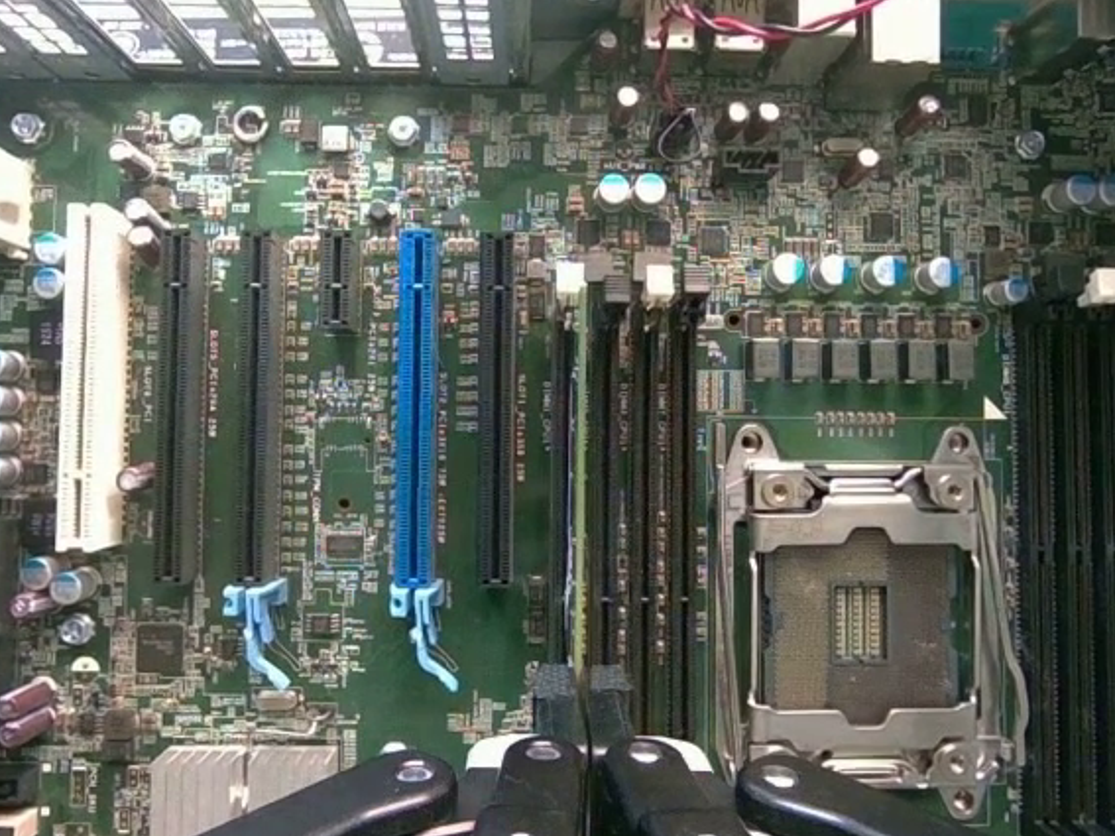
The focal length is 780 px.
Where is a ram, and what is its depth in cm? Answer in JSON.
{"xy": [585, 514], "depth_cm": 20.4}
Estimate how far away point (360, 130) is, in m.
0.211
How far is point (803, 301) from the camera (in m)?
0.210
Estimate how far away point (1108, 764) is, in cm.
20.4
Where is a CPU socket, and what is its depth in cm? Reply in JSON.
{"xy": [860, 610], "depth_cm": 20.4}
